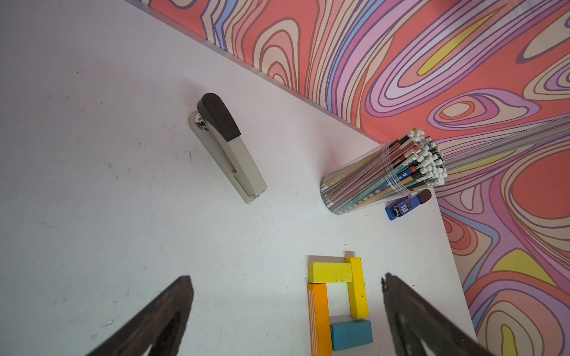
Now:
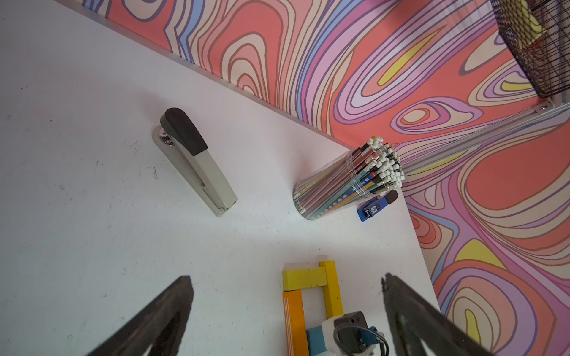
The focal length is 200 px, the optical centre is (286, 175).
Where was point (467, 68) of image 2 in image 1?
[526, 55]
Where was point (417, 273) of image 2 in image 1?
[447, 280]
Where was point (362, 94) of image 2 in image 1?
[399, 85]
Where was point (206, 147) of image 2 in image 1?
[239, 133]
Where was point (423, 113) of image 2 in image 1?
[466, 107]
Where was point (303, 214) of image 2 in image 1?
[330, 207]
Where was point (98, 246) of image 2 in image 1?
[140, 222]
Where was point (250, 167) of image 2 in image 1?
[278, 157]
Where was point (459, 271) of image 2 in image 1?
[496, 282]
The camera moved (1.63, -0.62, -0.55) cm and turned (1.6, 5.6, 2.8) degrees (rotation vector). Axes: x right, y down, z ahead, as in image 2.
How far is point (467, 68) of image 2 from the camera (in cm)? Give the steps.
In image 1: (526, 55)
Lens distortion: small, but non-square pixels can throw off triangulation
Depth by eye ≈ 45.8 cm
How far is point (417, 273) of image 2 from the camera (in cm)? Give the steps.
In image 1: (447, 280)
Lens distortion: small, but non-square pixels can throw off triangulation
Depth by eye ≈ 59.2 cm
